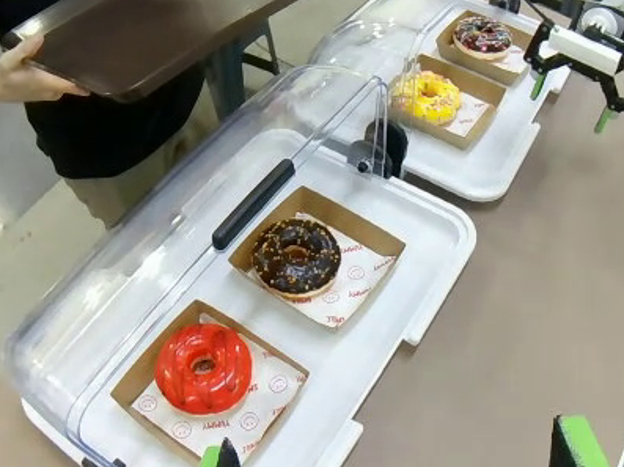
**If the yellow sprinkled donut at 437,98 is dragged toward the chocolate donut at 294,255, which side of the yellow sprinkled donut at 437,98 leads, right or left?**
left

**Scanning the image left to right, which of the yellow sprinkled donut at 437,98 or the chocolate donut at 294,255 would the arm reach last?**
the yellow sprinkled donut

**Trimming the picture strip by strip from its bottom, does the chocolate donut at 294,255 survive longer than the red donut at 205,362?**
yes

